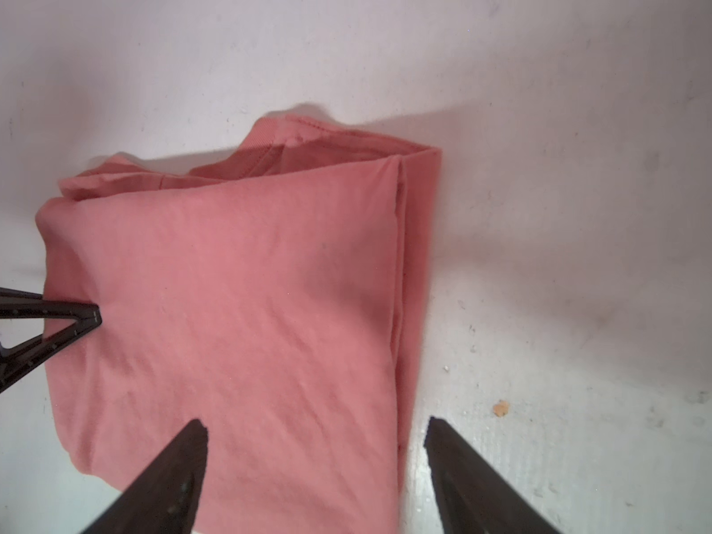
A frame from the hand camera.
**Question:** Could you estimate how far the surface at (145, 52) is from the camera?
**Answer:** Estimated at 0.213 m.

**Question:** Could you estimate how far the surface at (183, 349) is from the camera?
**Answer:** Estimated at 0.180 m.

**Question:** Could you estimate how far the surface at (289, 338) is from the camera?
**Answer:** Estimated at 0.157 m.

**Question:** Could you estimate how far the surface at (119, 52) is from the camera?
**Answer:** Estimated at 0.223 m.

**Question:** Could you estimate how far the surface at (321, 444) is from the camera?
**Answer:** Estimated at 0.156 m.

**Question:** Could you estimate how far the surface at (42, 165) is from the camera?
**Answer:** Estimated at 0.264 m.

